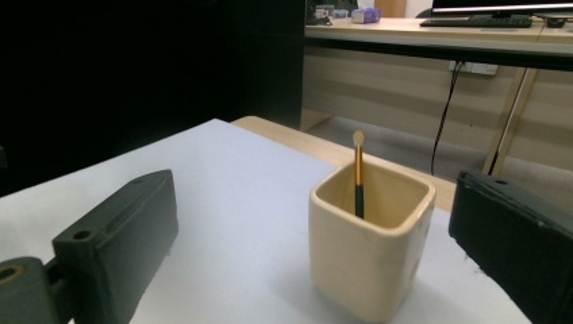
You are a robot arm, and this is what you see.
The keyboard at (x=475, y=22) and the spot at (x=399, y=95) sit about 0.44 m from each other.
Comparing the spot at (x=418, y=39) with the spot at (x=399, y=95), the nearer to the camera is the spot at (x=418, y=39).
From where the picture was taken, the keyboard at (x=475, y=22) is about 1.30 m away.
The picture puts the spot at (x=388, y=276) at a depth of 0.22 m.
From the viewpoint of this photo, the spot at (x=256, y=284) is 0.29 m away.
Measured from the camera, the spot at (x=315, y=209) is 0.23 m away.
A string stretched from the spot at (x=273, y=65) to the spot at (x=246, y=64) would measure 0.14 m.
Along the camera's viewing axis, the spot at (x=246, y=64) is 1.43 m out.
